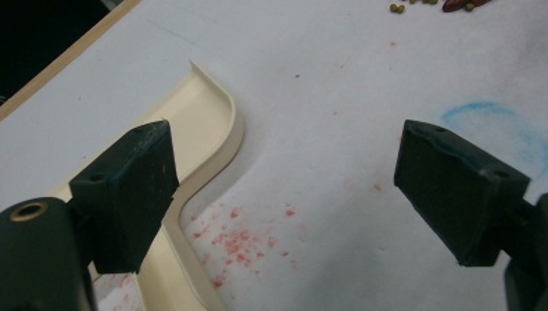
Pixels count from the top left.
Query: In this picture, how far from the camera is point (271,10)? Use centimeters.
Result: 25.7 cm
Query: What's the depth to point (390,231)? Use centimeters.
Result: 13.7 cm
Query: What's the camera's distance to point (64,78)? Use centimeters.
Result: 33.0 cm
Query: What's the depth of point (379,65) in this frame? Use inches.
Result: 7.3 in
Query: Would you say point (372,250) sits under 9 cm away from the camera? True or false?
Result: false
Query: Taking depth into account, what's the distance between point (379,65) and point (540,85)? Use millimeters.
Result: 78 mm
